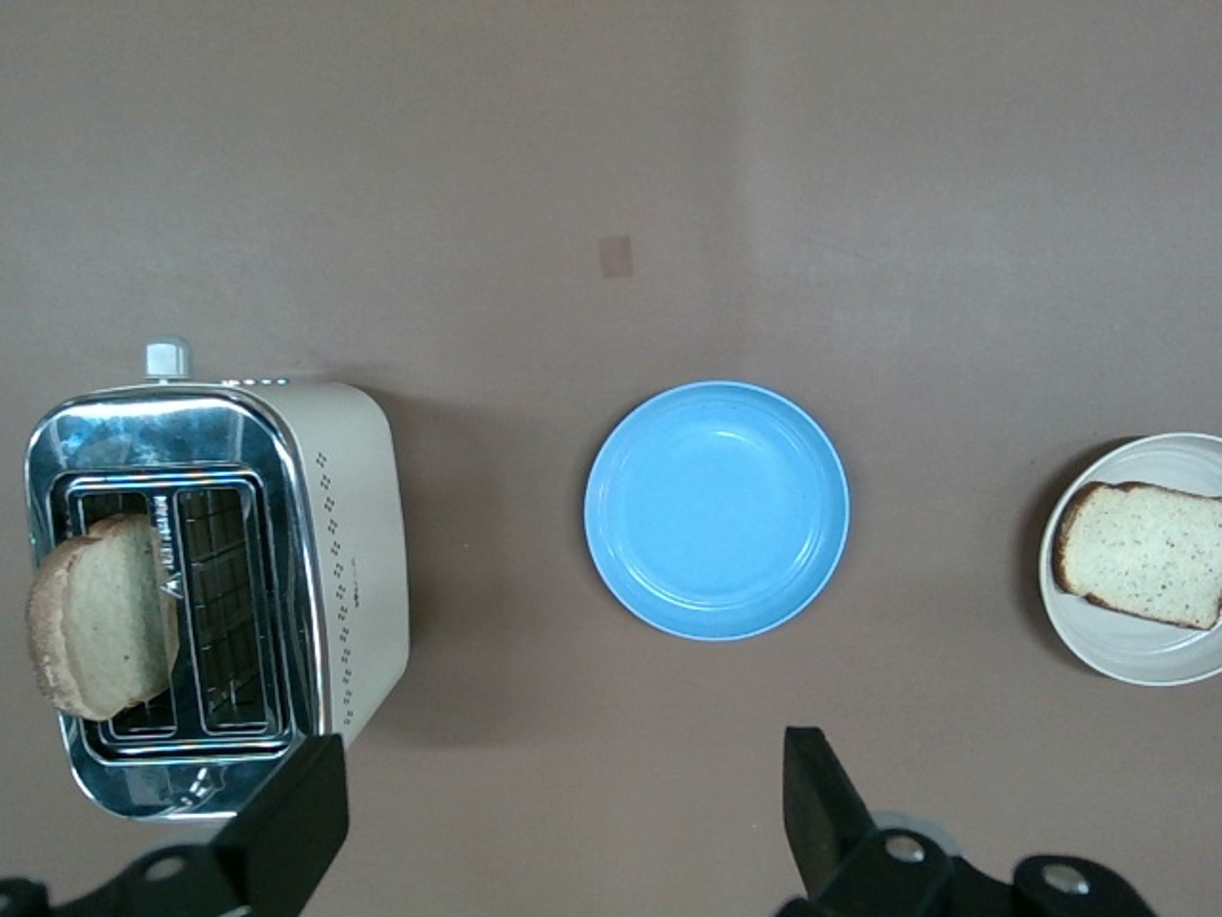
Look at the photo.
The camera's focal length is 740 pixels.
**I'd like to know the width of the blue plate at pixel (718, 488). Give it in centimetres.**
roughly 19.7 centimetres

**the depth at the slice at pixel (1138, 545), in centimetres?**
About 56.1 centimetres.

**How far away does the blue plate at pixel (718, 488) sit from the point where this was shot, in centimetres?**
57.1 centimetres, roughly.

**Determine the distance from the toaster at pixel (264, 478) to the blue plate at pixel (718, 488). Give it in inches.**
Close to 12.6 inches.

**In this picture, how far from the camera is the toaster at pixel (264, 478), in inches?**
That's 15.5 inches.

